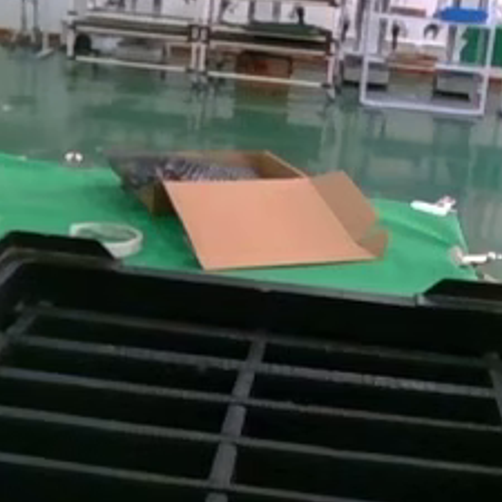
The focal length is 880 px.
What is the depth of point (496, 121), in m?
5.850
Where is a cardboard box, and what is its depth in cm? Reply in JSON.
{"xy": [282, 217], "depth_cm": 102.0}
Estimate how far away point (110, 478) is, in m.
0.373
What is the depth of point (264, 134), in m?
4.957
